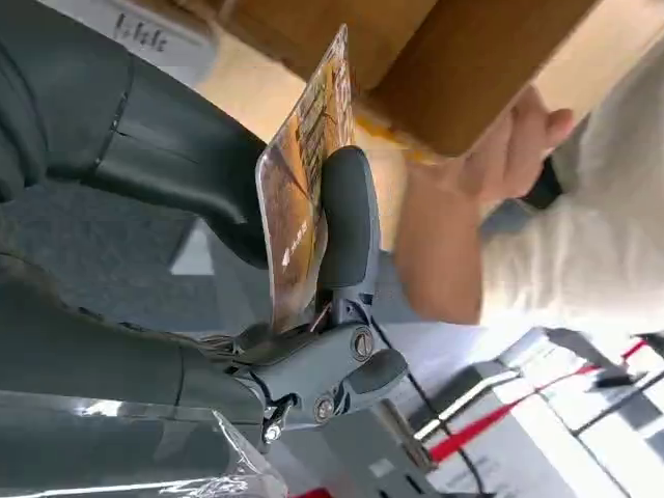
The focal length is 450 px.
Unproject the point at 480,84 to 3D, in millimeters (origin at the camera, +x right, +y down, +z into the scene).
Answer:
(59, -66, 182)

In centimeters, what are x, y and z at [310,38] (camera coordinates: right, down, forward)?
(-0.9, -8.7, 18.5)

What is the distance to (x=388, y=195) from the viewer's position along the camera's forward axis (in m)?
0.437

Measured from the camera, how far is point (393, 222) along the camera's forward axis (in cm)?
47.3

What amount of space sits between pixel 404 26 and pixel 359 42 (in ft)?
0.075

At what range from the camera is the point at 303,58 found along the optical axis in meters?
0.168

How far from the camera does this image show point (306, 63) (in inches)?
6.52

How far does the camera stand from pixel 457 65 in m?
0.191

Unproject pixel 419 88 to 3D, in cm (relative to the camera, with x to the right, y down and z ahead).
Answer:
(3.9, -7.2, 20.2)

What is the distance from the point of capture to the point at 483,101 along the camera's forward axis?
181 mm

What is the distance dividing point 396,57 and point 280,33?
6.4 centimetres

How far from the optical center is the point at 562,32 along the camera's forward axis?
16.4cm

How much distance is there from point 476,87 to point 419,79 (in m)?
0.030

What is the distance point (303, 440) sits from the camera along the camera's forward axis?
1023 millimetres

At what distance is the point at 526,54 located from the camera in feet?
0.560
